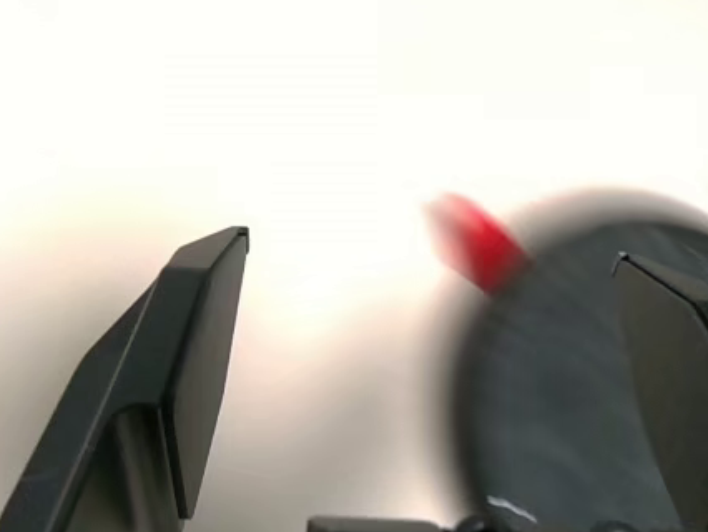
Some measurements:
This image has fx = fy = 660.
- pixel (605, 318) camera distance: 26.2 centimetres
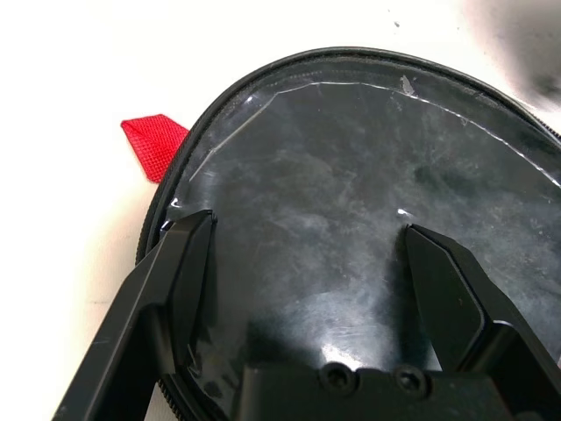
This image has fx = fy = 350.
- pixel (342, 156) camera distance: 13.9 centimetres
